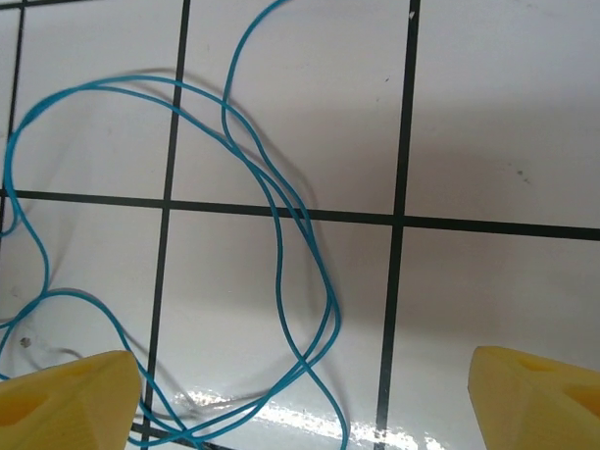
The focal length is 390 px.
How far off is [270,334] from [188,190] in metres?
0.071

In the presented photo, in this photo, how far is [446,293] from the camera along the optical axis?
137 millimetres

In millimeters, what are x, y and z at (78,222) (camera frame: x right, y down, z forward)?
(-106, -1, 184)

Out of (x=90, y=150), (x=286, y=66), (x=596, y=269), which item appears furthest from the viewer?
(x=90, y=150)

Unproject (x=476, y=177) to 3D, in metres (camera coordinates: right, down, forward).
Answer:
(0.062, -0.017, 0.137)

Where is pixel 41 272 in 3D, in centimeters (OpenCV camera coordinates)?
(-12.8, 2.3, 18.9)

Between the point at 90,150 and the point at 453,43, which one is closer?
the point at 453,43

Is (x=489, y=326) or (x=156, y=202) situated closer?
(x=489, y=326)

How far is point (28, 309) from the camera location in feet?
0.622

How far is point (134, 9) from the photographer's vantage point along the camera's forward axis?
18.1 cm

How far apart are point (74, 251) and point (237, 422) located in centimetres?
11.1

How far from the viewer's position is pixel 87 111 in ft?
0.609

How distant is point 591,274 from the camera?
126 mm

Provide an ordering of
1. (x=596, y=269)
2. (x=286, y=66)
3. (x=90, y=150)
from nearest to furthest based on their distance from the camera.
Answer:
(x=596, y=269), (x=286, y=66), (x=90, y=150)

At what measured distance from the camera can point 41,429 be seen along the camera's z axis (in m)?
0.059

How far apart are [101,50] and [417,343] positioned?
19.4cm

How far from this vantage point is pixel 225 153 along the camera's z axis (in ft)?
0.538

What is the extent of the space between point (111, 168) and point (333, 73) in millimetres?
111

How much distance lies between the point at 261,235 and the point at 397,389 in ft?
0.254

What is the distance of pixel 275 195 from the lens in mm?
157

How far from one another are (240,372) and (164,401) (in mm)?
39

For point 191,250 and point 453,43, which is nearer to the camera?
point 453,43

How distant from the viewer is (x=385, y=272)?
0.144 m
